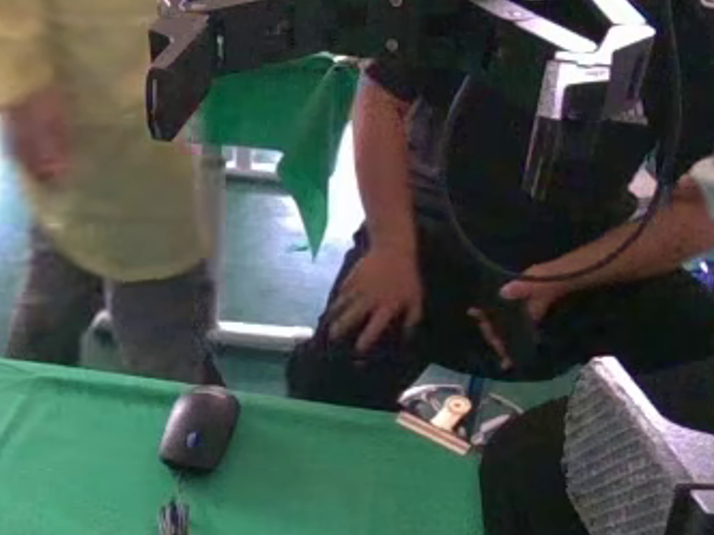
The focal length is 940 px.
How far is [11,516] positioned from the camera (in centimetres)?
73.2

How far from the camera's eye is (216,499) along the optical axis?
0.787 meters

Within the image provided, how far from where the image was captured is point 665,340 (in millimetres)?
1201

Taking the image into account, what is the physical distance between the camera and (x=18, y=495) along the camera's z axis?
752mm

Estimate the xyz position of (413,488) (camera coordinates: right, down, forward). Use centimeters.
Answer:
(4.8, 19.7, 83.7)

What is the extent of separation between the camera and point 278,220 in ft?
9.821

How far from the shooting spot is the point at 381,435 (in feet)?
2.946

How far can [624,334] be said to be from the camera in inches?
47.30

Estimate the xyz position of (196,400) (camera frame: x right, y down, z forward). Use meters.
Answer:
(-0.149, 0.123, 0.848)

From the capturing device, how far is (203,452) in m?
0.812

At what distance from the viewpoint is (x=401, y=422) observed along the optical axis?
920mm
